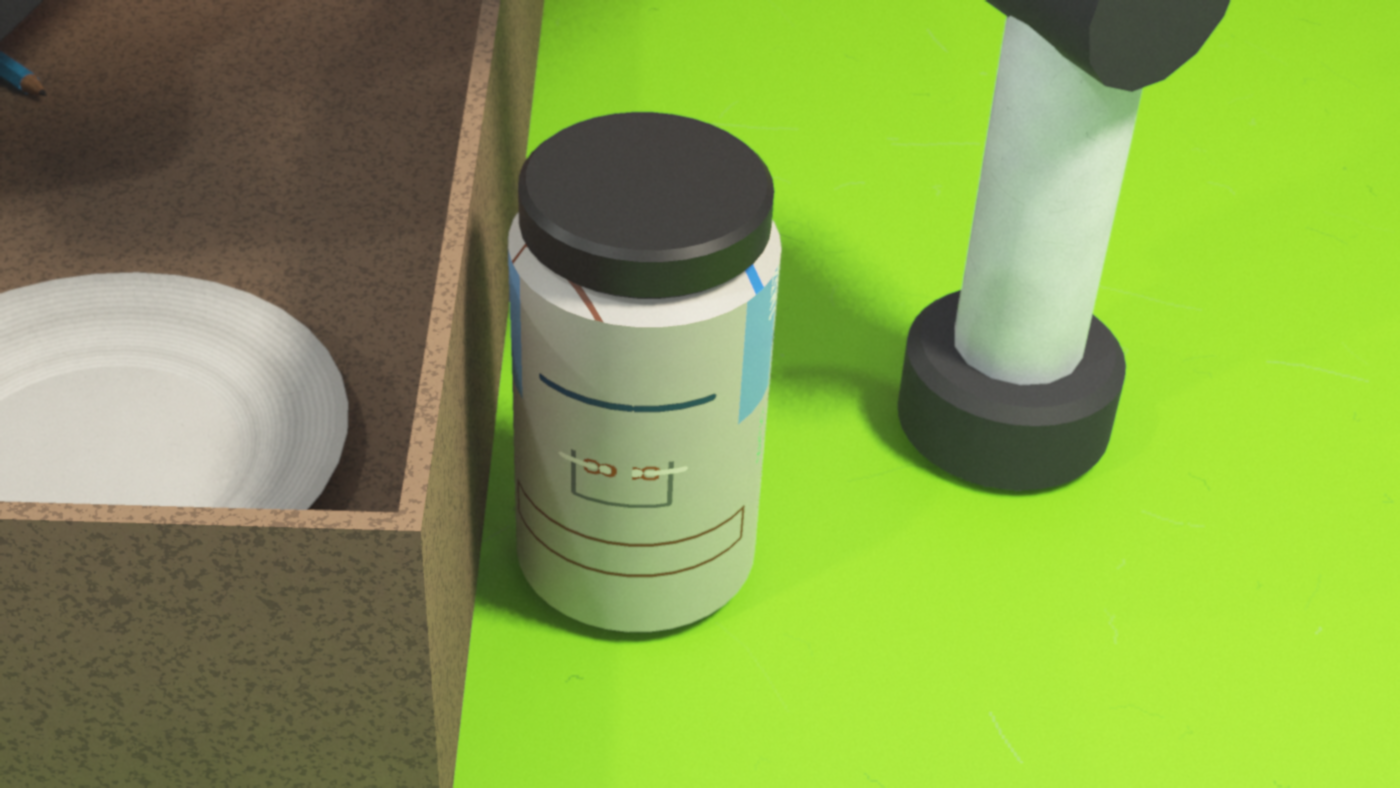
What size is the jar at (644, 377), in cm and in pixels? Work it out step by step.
Physical size ≈ 14.7 cm
Edges: (644, 112), (644, 631)
Apparent size = 631 - 112 = 519 px
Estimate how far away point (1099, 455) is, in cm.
61.6
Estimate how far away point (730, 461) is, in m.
0.52
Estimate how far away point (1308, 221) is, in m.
0.73
